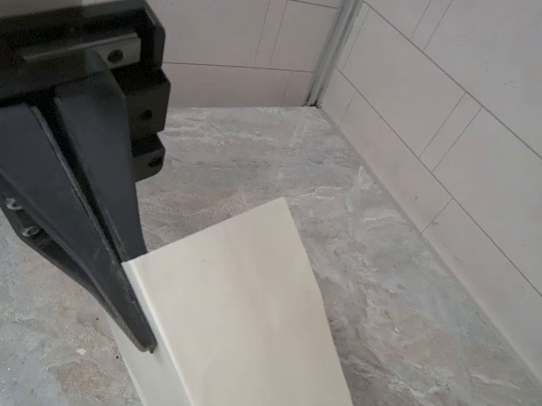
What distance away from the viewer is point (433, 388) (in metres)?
0.464

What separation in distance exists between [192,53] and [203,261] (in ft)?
2.291

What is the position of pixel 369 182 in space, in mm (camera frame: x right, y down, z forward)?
(192, -29, 756)

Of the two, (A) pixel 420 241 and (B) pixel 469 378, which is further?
(A) pixel 420 241

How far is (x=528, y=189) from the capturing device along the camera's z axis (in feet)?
1.888

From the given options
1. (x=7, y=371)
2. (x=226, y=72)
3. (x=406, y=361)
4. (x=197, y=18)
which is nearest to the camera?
(x=7, y=371)

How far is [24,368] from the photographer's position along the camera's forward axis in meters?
0.330

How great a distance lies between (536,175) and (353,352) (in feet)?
1.183

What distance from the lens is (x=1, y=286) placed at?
382mm

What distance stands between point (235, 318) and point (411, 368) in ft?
1.409

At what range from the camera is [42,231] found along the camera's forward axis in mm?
138

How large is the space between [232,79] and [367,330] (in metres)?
0.568

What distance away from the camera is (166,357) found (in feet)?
0.366

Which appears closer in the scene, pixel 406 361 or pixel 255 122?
pixel 406 361

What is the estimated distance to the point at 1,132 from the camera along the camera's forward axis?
0.103 m

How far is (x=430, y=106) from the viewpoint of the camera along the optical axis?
706 millimetres

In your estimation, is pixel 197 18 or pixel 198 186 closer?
pixel 198 186

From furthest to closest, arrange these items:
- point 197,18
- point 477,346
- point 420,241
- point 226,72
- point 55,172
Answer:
point 226,72 → point 197,18 → point 420,241 → point 477,346 → point 55,172

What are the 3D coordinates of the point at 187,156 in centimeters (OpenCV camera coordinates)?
(-14.4, -6.8, 63.7)

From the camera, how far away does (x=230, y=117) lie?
0.762 metres

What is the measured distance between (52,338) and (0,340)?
4.9 cm

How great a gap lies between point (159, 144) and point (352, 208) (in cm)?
54.8

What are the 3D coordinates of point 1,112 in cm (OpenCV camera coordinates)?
(-7.6, -2.3, 10.4)
